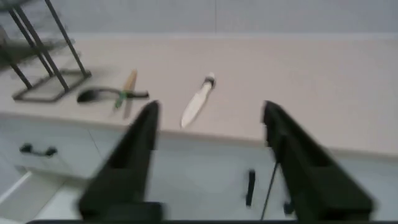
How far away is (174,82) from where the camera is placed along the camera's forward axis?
0.505 metres

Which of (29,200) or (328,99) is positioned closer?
(328,99)

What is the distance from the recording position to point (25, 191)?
626 millimetres

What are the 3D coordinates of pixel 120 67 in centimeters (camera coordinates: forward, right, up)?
(60.5, -24.1, 13.7)

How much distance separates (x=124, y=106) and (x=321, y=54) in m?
0.578

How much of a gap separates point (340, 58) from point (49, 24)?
48.44 inches

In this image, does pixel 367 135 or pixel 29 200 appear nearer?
pixel 367 135

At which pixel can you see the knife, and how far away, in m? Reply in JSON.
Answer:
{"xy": [199, 103], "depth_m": 0.413}

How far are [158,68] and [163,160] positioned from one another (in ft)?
0.905

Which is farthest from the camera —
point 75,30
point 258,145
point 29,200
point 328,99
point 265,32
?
point 75,30

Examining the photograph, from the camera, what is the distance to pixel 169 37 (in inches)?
32.23

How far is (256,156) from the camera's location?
370 millimetres

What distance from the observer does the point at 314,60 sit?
575mm

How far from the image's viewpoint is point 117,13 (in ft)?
2.859

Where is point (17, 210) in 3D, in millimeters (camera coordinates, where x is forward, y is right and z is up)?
(608, -554, -293)

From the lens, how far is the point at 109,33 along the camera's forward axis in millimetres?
933

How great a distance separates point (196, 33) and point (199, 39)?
0.280 ft

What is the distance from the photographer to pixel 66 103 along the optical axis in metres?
0.456
